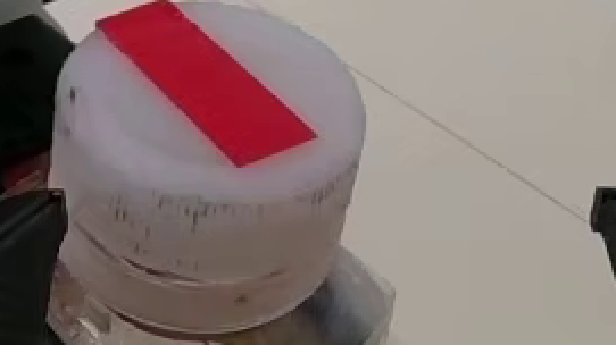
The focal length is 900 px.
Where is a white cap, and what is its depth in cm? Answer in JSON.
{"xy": [198, 246], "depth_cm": 11.2}
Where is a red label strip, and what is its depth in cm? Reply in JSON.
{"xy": [235, 110], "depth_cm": 11.8}
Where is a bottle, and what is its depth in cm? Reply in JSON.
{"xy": [210, 296], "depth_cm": 11.7}
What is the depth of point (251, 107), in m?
0.119
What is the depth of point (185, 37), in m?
0.128
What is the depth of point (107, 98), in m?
0.118
